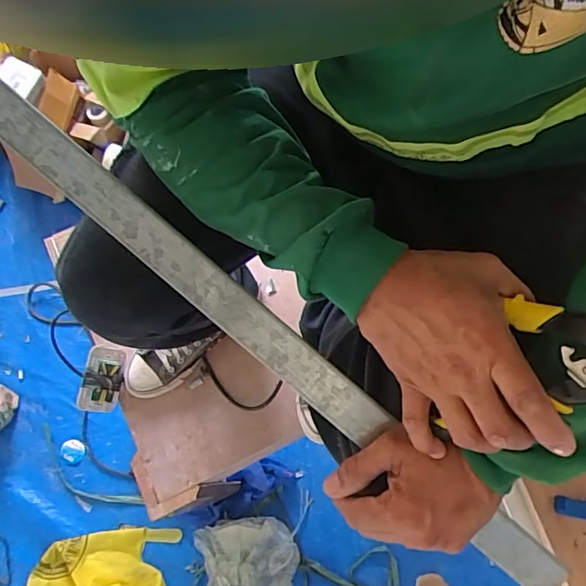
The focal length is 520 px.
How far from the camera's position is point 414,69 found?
0.332 m

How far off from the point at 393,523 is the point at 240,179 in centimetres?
28.1

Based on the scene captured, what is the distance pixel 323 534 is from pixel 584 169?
117.4cm

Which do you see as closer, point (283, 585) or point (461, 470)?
point (461, 470)

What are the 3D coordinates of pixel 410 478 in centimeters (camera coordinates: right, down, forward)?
(8.8, 13.9, 38.5)

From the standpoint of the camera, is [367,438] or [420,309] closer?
[420,309]

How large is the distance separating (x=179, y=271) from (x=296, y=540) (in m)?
1.137

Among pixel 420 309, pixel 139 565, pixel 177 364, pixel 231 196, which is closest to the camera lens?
pixel 420 309

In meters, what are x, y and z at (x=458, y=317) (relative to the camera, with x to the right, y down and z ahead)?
(0.109, 0.017, 0.344)

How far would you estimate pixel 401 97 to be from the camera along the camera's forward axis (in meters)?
0.345

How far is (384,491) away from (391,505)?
22 millimetres

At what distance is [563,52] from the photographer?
0.257m

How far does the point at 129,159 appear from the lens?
0.473 metres

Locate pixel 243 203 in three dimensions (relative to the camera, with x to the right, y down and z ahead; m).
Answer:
(-0.038, -0.068, 0.401)

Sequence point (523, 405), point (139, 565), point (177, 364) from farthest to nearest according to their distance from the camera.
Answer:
point (139, 565) → point (177, 364) → point (523, 405)

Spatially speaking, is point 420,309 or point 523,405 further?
point 420,309

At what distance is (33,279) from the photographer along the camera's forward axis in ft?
5.085

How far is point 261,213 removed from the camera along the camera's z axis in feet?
1.310

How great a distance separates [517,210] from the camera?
0.458m

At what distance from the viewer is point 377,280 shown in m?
0.369

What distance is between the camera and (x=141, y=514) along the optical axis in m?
1.400

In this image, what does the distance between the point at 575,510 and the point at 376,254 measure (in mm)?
333

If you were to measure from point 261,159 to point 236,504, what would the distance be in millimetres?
1183
